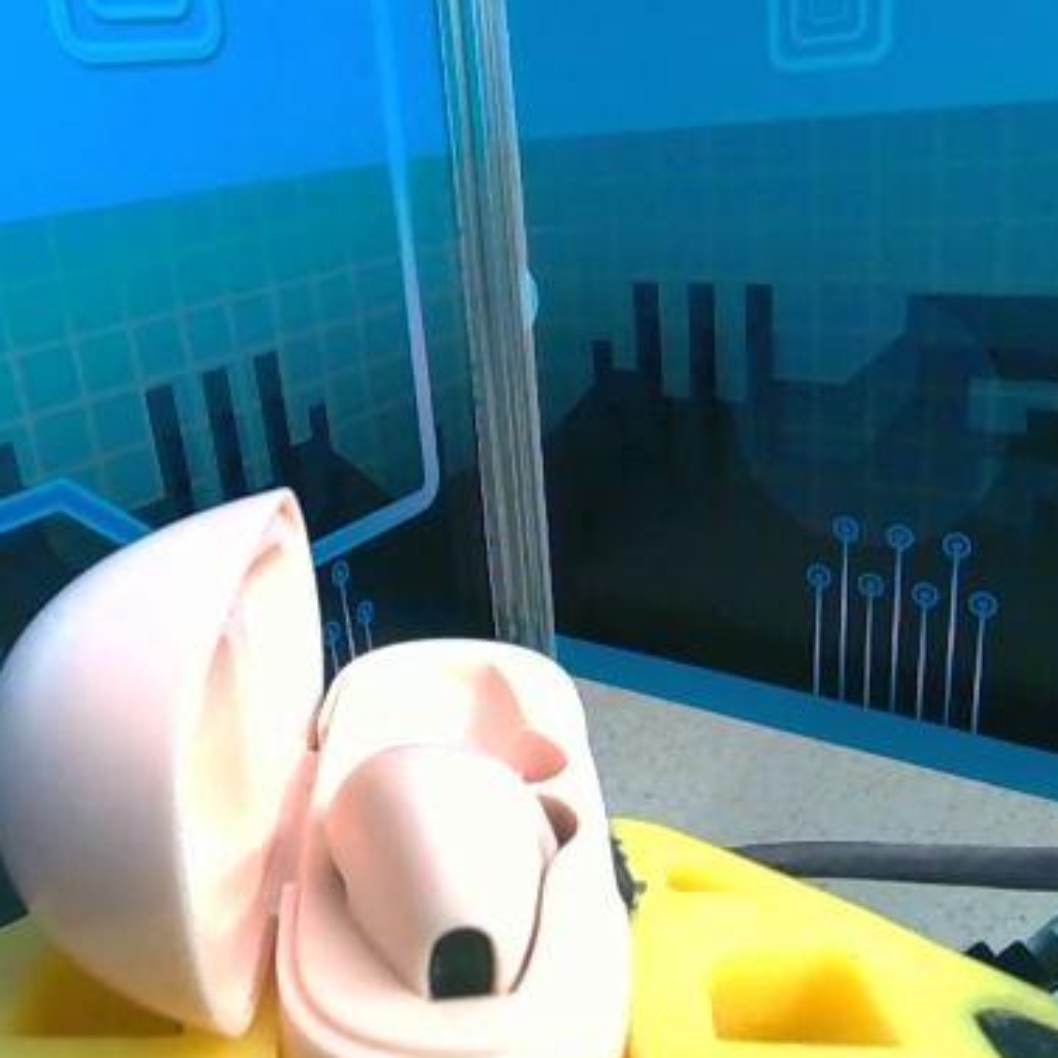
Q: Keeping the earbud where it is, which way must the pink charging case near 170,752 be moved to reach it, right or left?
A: right
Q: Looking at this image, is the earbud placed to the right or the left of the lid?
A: right
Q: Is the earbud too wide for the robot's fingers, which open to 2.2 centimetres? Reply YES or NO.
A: NO
